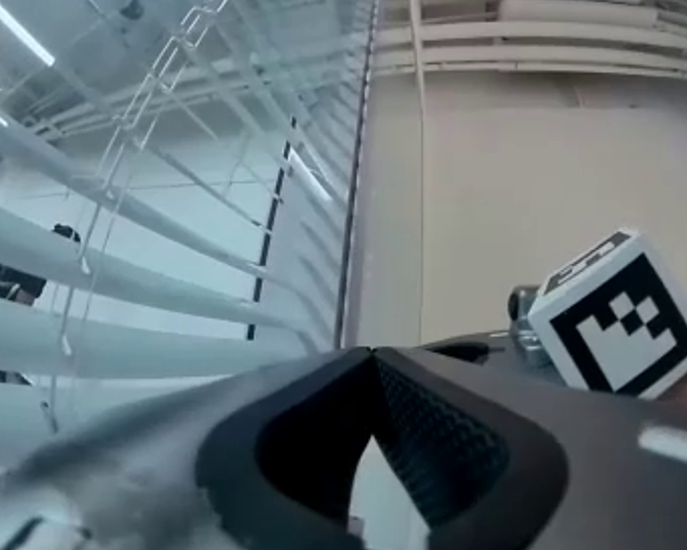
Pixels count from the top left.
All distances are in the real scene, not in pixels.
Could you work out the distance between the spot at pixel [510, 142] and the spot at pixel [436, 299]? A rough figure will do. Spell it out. Four feet
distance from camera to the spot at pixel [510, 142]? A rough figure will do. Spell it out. Five feet
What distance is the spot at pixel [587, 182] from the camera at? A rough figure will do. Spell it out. Five feet
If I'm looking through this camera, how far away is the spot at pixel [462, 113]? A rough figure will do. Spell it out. Six feet
